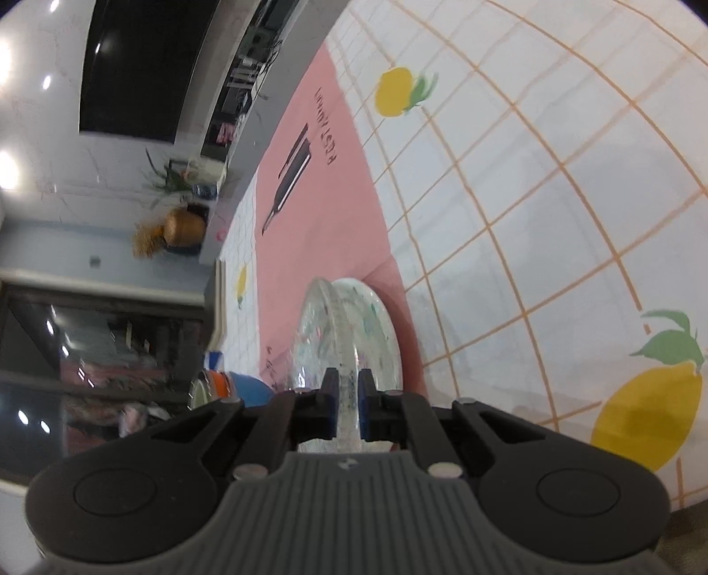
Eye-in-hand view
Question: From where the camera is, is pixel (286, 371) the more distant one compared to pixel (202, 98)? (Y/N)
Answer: N

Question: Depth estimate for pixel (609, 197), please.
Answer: 0.09 m

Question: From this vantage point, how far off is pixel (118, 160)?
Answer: 1.71 m

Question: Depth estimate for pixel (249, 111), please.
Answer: 1.47 m

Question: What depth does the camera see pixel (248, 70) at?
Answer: 1.42 m

